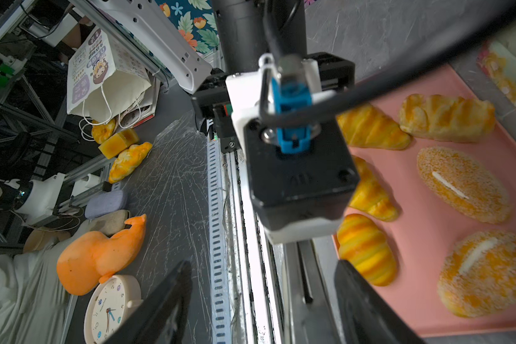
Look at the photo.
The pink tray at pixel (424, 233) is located 314mm from the end effector's fingertips.
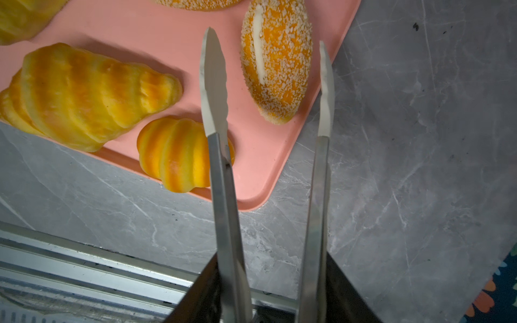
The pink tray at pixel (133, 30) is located 221mm from the end effector's fingertips.
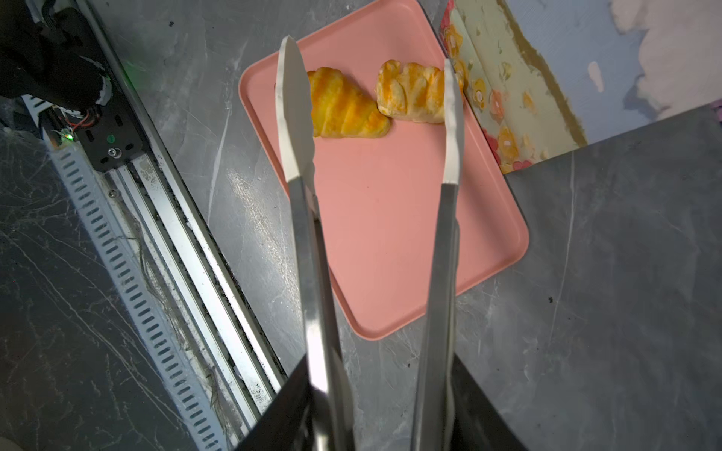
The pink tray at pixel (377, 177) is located 274mm from the end effector's fingertips.
